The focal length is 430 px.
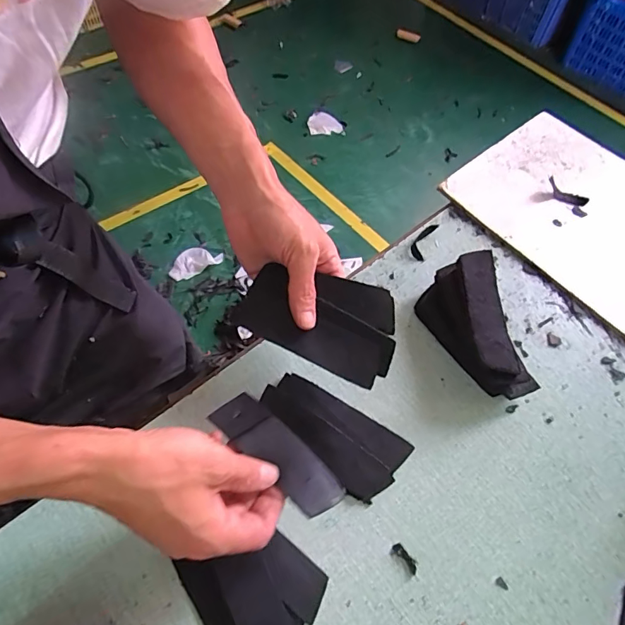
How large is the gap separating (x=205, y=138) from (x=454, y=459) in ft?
1.13

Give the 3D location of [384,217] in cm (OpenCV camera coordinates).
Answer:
(24.5, -32.2, 147.6)

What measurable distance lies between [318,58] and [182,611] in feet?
6.46

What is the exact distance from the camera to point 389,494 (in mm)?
364

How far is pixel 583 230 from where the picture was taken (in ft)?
1.63

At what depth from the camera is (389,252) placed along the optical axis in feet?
1.57

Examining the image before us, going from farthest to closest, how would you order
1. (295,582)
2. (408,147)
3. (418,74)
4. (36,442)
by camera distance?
1. (418,74)
2. (408,147)
3. (295,582)
4. (36,442)

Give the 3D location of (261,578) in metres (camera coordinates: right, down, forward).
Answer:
(-0.038, 0.198, 0.323)

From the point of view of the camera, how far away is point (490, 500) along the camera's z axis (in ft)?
1.20

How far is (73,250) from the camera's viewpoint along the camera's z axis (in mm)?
372

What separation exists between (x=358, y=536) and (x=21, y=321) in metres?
0.32

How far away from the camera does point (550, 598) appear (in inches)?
13.15

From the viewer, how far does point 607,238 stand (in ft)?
1.61

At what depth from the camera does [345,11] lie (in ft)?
6.54

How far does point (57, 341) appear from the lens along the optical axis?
36.5cm

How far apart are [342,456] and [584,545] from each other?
0.676 ft

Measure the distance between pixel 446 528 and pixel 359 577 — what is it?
0.08 metres

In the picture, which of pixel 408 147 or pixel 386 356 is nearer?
pixel 386 356

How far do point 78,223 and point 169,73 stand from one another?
0.15 metres

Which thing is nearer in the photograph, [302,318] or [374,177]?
[302,318]

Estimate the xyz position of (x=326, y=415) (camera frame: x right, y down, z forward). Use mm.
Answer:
(13, 92, 386)

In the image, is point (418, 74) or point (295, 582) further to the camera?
point (418, 74)

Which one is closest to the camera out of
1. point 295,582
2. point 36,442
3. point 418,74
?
point 36,442
